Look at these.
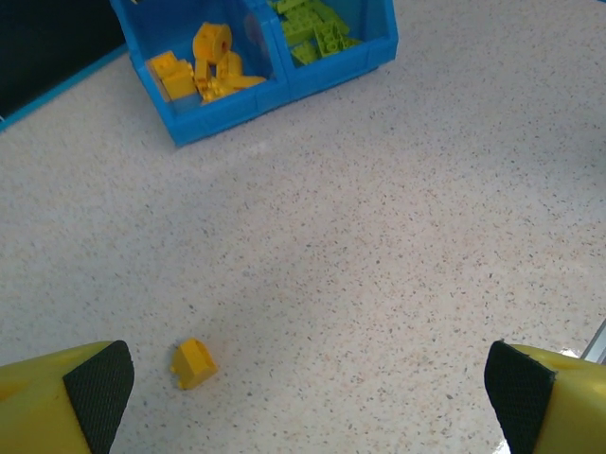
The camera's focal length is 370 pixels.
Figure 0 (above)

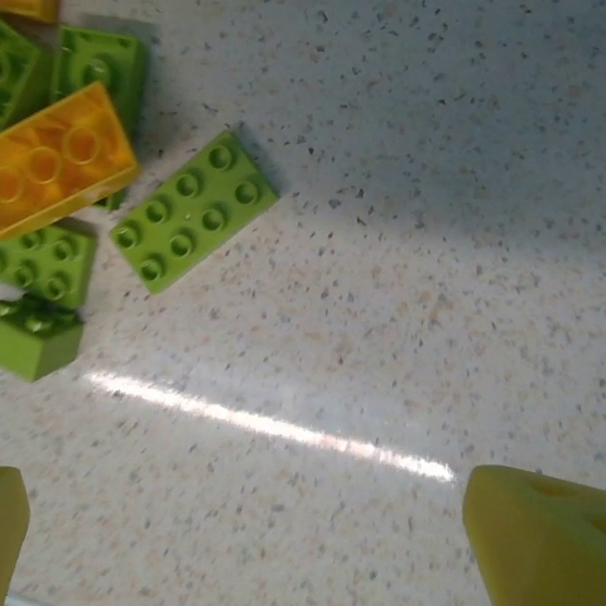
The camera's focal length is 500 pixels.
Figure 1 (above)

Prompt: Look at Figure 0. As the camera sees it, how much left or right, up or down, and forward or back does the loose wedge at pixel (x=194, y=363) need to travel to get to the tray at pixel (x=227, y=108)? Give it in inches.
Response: 0.2 inches to the right; 10.2 inches up; 4.5 inches forward.

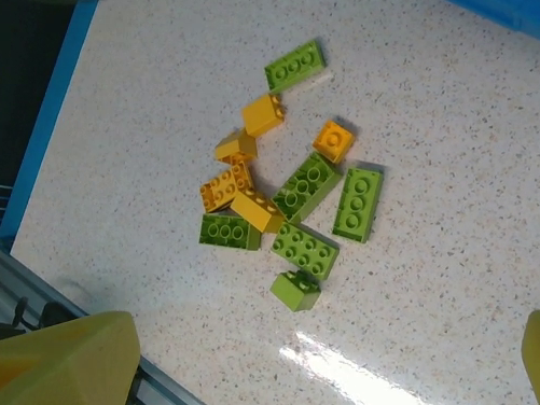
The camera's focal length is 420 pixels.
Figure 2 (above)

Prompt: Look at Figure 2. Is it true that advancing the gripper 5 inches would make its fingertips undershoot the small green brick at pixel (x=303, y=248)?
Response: Yes.

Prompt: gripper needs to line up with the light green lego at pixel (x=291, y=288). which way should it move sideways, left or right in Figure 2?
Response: Left.

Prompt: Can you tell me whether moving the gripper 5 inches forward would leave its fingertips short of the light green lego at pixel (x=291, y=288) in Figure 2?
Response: Yes.

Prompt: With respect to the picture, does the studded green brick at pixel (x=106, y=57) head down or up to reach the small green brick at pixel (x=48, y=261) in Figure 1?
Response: Down.

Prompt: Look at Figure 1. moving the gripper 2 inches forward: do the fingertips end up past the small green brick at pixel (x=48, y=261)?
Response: No.

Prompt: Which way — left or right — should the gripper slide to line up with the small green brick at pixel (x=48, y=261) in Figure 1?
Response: Left.

